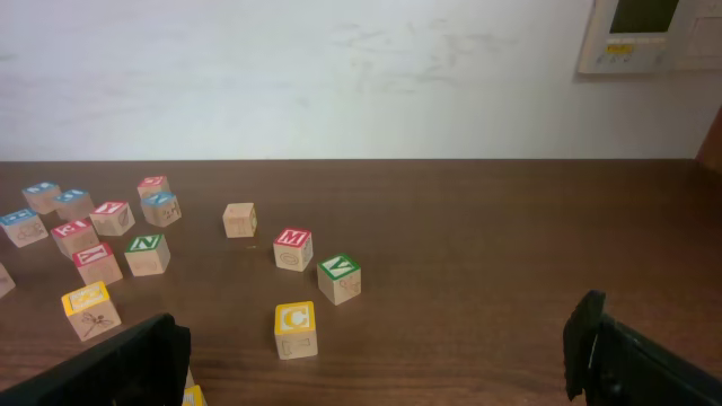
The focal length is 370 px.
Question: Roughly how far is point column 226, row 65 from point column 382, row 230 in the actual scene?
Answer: approximately 351 mm

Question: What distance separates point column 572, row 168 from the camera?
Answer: approximately 593 mm

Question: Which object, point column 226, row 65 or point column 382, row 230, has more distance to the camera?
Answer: point column 226, row 65

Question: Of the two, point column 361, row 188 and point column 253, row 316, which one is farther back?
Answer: point column 361, row 188

